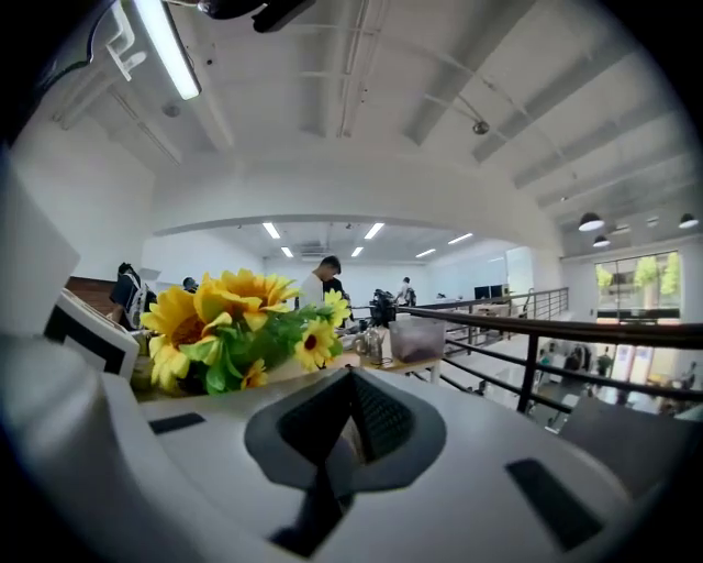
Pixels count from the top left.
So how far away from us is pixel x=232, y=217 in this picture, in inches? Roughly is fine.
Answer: 66
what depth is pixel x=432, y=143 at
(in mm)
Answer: 2176
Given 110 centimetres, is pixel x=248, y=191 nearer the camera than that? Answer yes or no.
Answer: no
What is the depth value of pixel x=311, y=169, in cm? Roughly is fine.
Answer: 190
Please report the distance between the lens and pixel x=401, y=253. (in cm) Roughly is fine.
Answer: 599
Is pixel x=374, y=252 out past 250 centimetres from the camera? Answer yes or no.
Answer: yes
